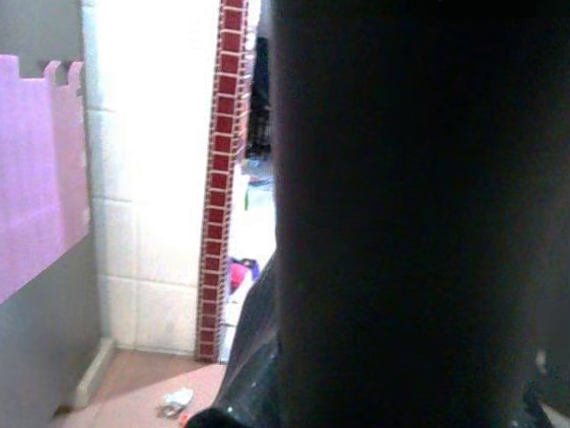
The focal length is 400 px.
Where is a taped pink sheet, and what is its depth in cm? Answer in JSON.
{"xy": [44, 210], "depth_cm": 78.3}
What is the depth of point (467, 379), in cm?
7.3
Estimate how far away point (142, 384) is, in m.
1.10
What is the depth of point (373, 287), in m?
0.07
